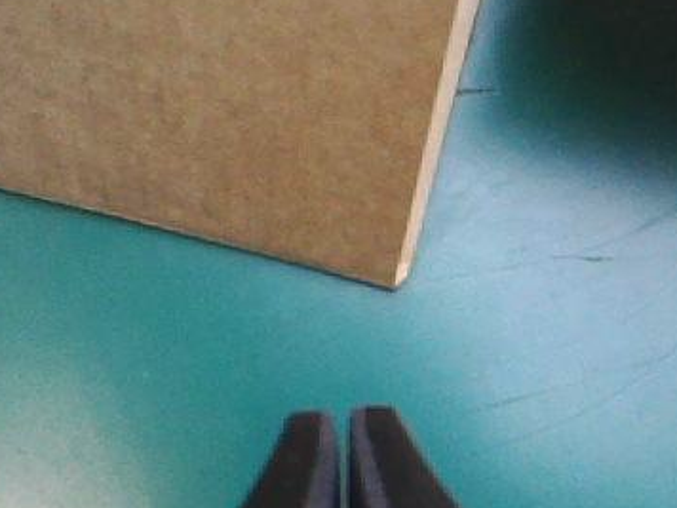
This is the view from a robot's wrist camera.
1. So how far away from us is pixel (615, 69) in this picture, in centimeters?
18.8 cm or so.
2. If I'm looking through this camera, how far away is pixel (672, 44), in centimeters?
Roughly 18.8 cm.
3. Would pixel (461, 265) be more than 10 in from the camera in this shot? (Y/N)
N.
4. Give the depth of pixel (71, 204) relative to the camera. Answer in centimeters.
It's 19.2 cm away.
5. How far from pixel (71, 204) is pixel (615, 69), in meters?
Around 0.113 m.
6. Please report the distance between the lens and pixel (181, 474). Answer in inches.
That's 7.3 in.
